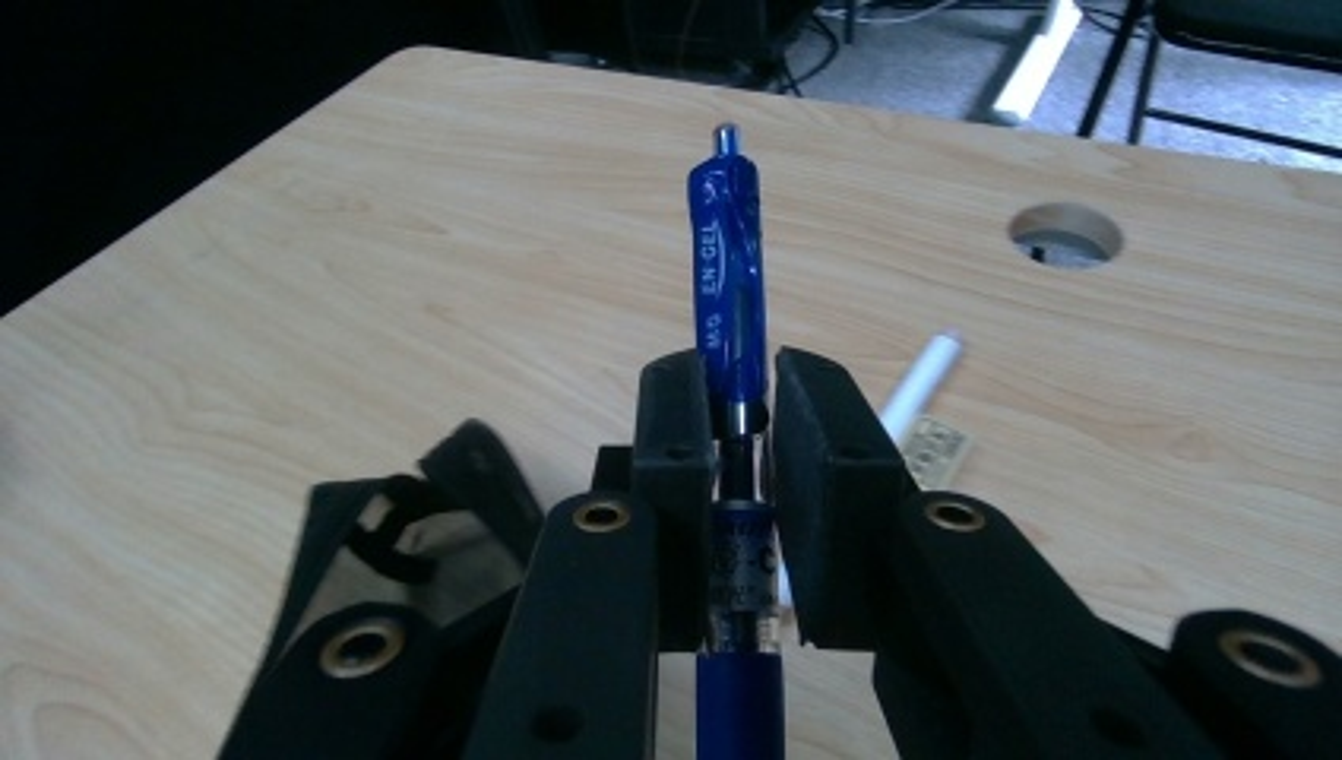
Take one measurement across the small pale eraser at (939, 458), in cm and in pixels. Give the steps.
Real span ≈ 1.8 cm
Opposite edges: (909, 443), (957, 467)
Span in pixels = √((957 - 909)² + (467 - 443)²) = 54 px
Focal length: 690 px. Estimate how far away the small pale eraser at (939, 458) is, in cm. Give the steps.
Distance = focal length × real span / span in pixels = 690 × 1.8 / 54 = 23.0 cm
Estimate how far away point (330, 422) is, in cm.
32.6
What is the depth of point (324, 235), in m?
0.43
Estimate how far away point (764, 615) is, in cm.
9.1
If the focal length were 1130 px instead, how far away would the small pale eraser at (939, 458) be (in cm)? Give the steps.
Distance = focal length × real span / span in pixels = 1130 × 1.8 / 54 = 37.7 cm
